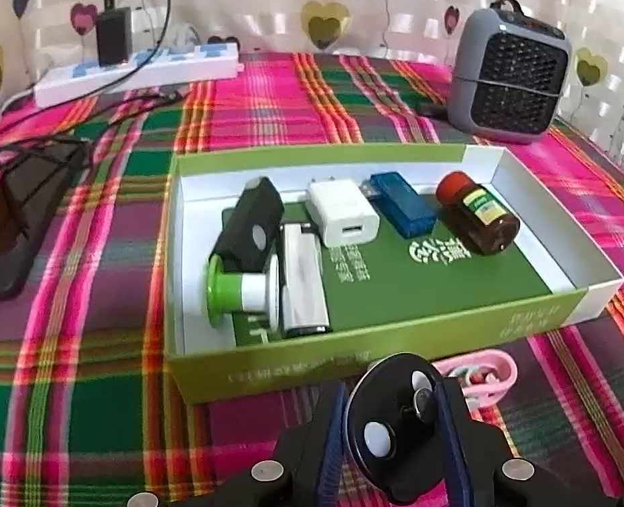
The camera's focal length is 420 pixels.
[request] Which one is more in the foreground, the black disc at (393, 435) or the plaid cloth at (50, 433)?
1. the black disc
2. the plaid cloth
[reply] 1
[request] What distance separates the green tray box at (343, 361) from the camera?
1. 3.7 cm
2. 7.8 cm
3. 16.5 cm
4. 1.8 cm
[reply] 3
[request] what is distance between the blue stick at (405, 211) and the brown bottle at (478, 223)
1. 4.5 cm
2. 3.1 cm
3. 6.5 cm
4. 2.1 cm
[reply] 1
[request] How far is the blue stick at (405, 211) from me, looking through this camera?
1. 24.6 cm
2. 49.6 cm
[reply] 1
